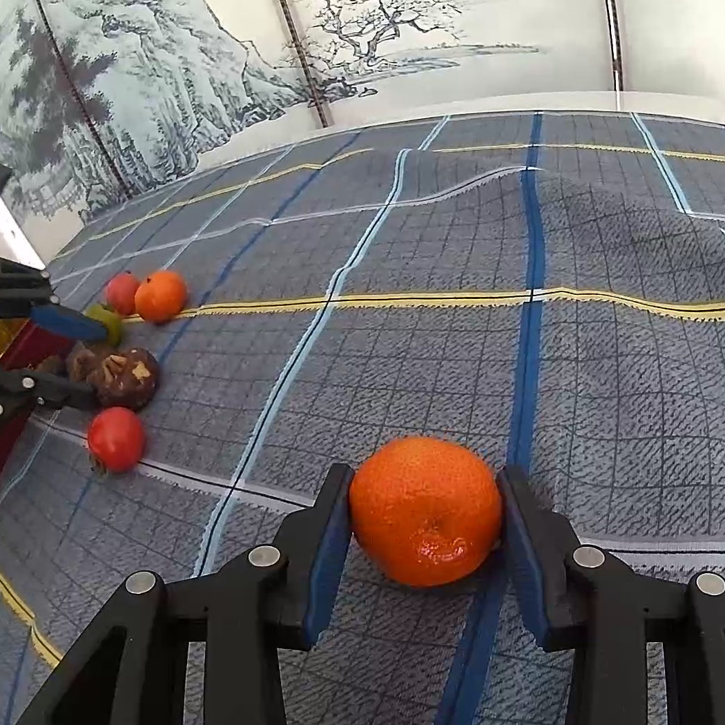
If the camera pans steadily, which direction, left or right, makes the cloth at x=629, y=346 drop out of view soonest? left
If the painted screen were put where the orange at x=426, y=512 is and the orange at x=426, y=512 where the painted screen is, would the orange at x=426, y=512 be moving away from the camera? yes
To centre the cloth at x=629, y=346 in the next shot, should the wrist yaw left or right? right
